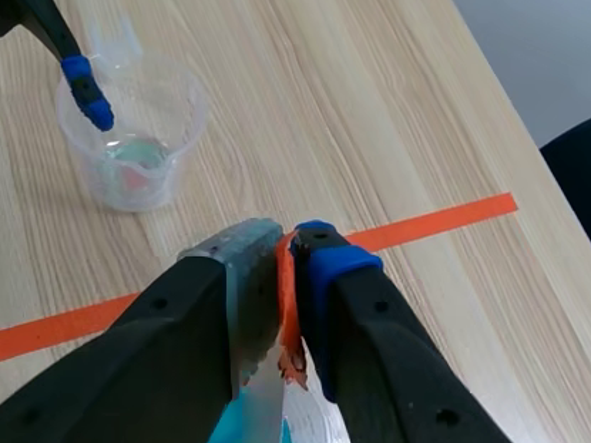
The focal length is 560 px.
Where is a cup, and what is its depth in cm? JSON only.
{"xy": [170, 104], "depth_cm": 46.8}
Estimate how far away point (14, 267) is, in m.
0.378
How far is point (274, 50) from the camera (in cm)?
53.0
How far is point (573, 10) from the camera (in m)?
0.936
